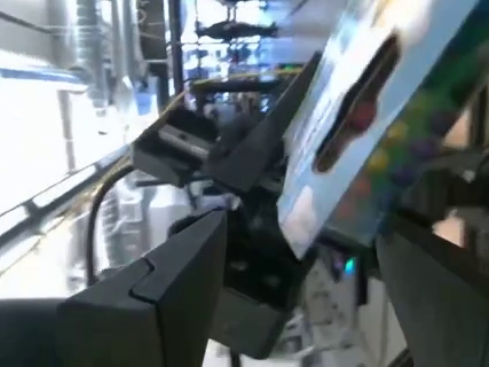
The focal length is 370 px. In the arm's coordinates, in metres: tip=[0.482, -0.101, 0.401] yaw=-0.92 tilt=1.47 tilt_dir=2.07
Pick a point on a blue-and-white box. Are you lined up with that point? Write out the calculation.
Blue-and-white box: at (402, 91)
Going straight down, the gripper lands: right of the picture
Offset right in the picture ≈ 0.014 m (measured parallel to the ground, though from here the point appears left of the landing spot)
Offset up in the picture ≈ 0.040 m
Picture right, in the arm's axes = (cos(yaw), sin(yaw)) = (cos(-0.92), sin(-0.92)) = (0.606, -0.796)
Picture up, in the arm's axes = (-sin(yaw), cos(yaw)) = (0.796, 0.606)
Move = offset right × picture right + offset up × picture up = 0.014 × (0.606, -0.796) + 0.040 × (0.796, 0.606) = (0.040, 0.013) m
New position = tip + move = (0.482, -0.101) + (0.040, 0.013) = (0.522, -0.088) m
Length of the move = √(0.040² + 0.013²) = 0.042 m
Lined up (within 0.02 m)? 0.042 ≥ 0.02, so no
